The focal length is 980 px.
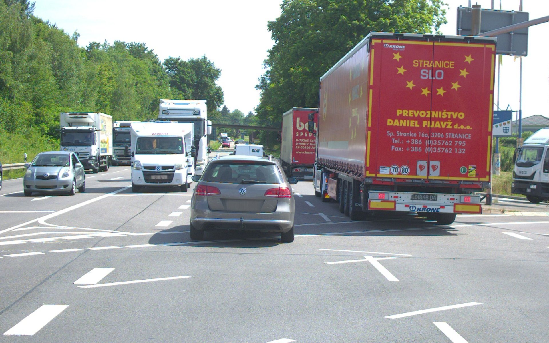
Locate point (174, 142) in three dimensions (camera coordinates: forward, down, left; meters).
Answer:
(40.62, -1.06, 4.06)

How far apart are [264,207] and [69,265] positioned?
3843 millimetres

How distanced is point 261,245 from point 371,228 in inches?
189

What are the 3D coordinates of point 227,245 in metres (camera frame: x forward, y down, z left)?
(15.78, 1.24, 0.72)

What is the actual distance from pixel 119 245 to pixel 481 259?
557 centimetres

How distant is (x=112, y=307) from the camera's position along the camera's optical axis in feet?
30.8

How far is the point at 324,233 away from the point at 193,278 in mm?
7029

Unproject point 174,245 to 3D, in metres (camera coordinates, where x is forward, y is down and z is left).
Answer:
(15.64, 1.22, 1.57)

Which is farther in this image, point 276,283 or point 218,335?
point 276,283

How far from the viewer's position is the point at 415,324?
8957mm

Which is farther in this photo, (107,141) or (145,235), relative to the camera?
(107,141)

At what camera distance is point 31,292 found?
33.4 feet

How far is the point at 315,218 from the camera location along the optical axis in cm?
2284

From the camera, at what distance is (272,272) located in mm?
12401

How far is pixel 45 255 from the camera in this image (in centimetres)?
1374

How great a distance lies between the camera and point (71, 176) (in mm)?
33359

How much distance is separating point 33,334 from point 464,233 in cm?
1333

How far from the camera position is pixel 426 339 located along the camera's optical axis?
26.9 ft

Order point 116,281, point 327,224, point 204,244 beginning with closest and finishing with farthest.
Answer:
point 116,281 → point 204,244 → point 327,224

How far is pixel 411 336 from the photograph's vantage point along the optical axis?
327 inches

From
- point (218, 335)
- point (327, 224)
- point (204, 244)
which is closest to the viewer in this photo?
point (218, 335)

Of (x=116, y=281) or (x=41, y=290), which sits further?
(x=116, y=281)

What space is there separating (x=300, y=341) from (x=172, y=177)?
27.0m
